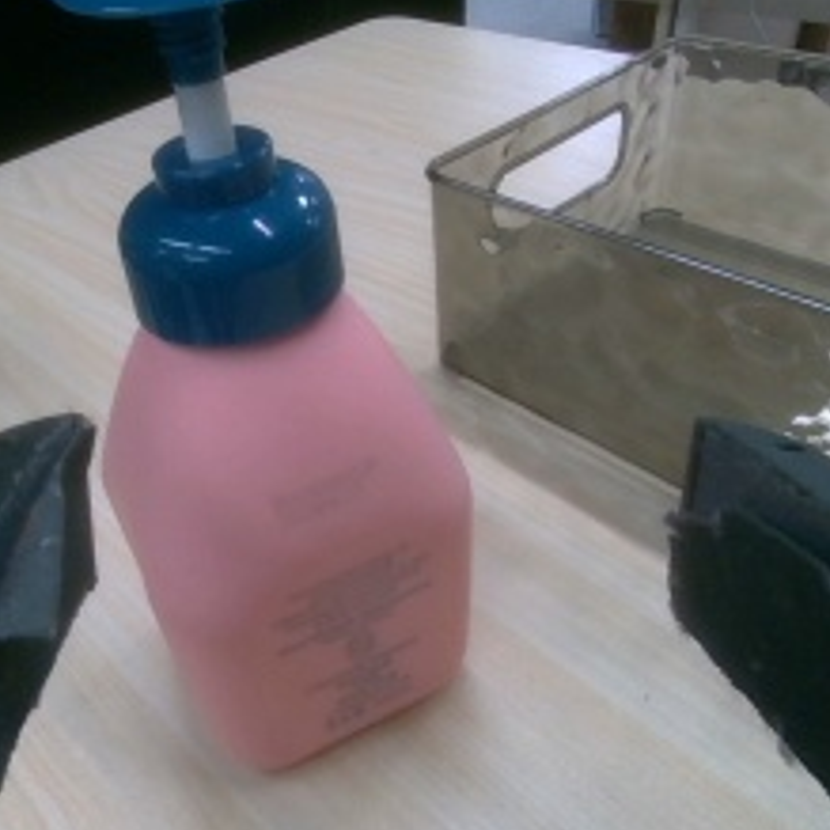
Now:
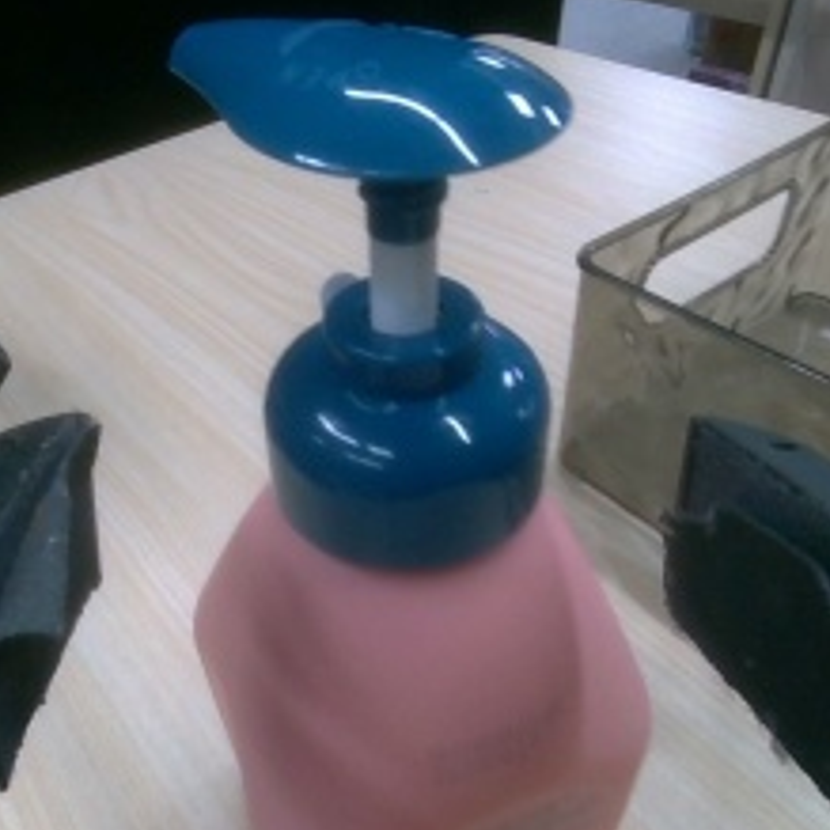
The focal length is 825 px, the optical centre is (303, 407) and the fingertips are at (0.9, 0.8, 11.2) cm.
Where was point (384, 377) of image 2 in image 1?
[203, 196]
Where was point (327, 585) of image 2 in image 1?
[184, 374]
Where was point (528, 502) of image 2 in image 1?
[330, 289]
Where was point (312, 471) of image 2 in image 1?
[159, 276]
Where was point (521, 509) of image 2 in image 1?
[322, 294]
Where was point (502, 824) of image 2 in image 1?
[346, 571]
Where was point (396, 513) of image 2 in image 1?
[222, 296]
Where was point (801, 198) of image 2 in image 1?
[634, 120]
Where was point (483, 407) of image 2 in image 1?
[280, 212]
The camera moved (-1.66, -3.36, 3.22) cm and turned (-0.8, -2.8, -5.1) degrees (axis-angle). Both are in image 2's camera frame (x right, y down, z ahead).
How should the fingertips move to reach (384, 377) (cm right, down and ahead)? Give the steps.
In image 1: (203, 196)
Lens distortion: small
Corrected for the turn = (203, 196) rotated by (0.8, 2.8, 5.1) degrees = (263, 178)
Parallax in y = 178 - 377 = -199 px
Pixels from centre = 178 - 407 = -229 px
Depth = (focal length · move down - pixels from centre · move ahead) / parallax = (825 · (-3.36) - (-229) · 3.22) / (-199) = (-2772 - (-737.38)) / (-199) = -2034.62 / (-199) = 10.2 cm
Right of the camera = (x - centre x) · depth / focal length = (384 - 303) · 10.2 / 825 = 1.0 cm
Down from the camera = (y - centre y) · depth / focal length = (377 - 407) · 10.2 / 825 = -0.4 cm
Offset = (right, down, depth) - fingertips = (1.0, -0.4, 10.2) - (0.9, 0.8, 11.2) = (0.1, -1.2, -1.0) cm
Between the fingers? maybe
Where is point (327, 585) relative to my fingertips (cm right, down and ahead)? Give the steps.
In image 1: (184, 374)
Lens distortion: small
Corrected for the turn = (184, 374) rotated by (0.8, 2.8, 5.1) degrees = (229, 354)
Parallax in y = 354 - 585 = -231 px
Pixels from centre = 354 - 407 = -53 px
Depth = (focal length · move down - pixels from centre · move ahead) / parallax = (825 · (-3.36) - (-53) · 3.22) / (-231) = (-2772 - (-170.66)) / (-231) = -2601.34 / (-231) = 11.3 cm
Right of the camera = (x - centre x) · depth / focal length = (327 - 303) · 11.3 / 825 = 0.3 cm
Down from the camera = (y - centre y) · depth / focal length = (585 - 407) · 11.3 / 825 = 2.4 cm
Offset = (right, down, depth) - fingertips = (0.3, 2.4, 11.3) - (0.9, 0.8, 11.2) = (-0.6, 1.6, 0.1) cm
Between the fingers? maybe
